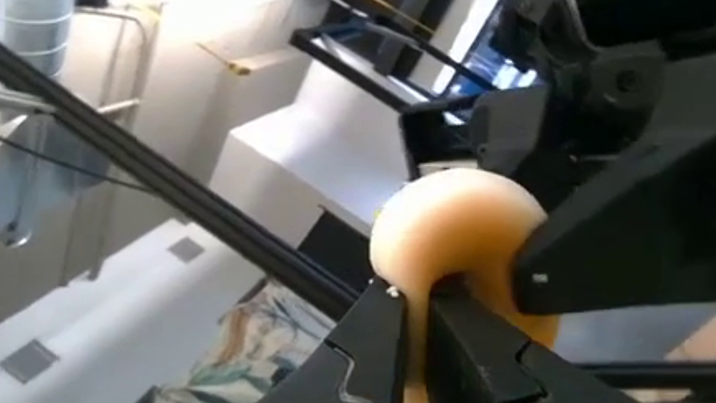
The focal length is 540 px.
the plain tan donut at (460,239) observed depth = 0.10 meters
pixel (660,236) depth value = 0.11 meters
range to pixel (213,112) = 3.97 meters
